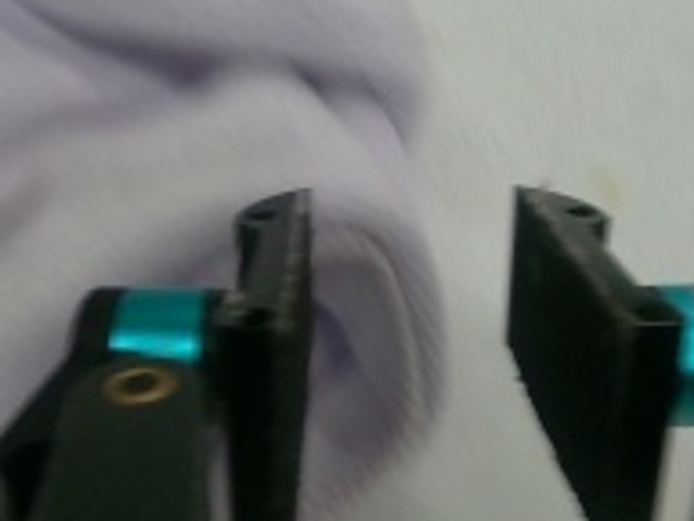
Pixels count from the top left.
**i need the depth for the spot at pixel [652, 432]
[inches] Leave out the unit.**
3

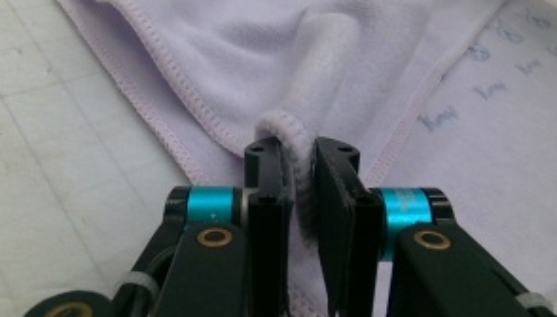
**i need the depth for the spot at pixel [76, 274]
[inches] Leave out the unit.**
4

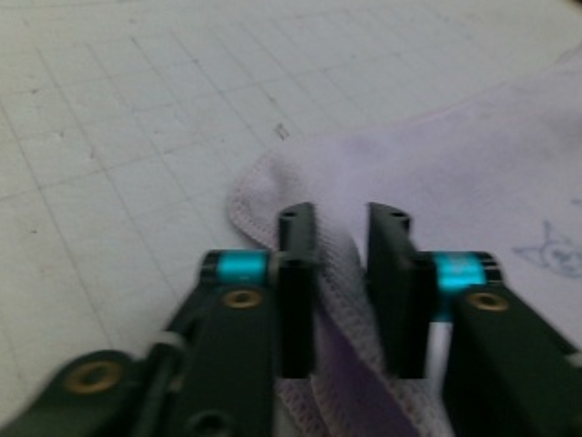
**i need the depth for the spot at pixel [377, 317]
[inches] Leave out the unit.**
4

